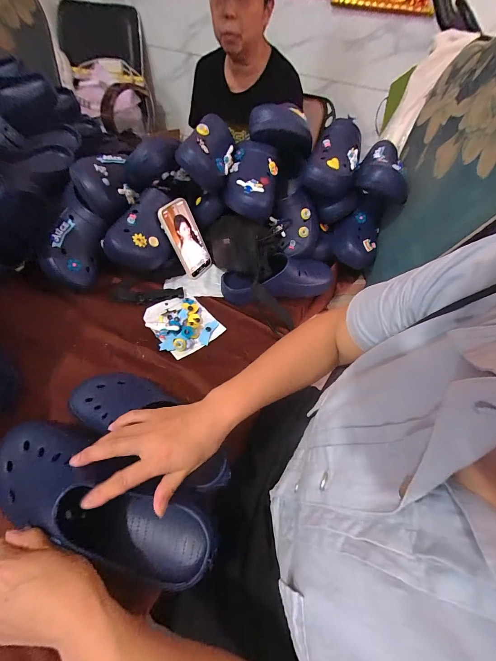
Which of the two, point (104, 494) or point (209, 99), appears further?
point (209, 99)

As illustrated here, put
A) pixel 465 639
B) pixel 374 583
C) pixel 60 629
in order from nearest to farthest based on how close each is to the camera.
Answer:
pixel 465 639
pixel 374 583
pixel 60 629

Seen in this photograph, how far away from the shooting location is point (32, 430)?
1.193ft

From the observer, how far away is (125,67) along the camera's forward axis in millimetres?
1582

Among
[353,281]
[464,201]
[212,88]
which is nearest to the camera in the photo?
[464,201]

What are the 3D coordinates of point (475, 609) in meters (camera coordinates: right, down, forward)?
(0.106, 0.130, 0.128)

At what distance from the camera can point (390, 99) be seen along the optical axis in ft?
3.340

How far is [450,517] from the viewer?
0.482 feet

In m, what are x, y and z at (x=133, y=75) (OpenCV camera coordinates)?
(-0.671, -1.488, 1.615)

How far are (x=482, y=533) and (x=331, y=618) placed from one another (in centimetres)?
12.4

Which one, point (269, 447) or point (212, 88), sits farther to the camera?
point (212, 88)

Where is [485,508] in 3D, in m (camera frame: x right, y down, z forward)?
(0.111, 0.083, 0.129)

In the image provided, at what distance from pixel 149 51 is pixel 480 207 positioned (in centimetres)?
198.1

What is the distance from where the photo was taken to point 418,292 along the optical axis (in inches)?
10.24

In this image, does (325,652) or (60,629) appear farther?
(60,629)

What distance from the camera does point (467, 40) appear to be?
0.748m

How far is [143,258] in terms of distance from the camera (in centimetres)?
56.7

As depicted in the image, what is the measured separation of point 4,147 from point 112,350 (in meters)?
0.552

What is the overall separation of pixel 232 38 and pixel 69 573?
1.182 metres

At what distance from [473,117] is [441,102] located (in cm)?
14.5

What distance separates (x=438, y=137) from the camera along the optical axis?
560 mm

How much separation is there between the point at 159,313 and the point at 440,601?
1.848 feet

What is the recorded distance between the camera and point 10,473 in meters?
0.332
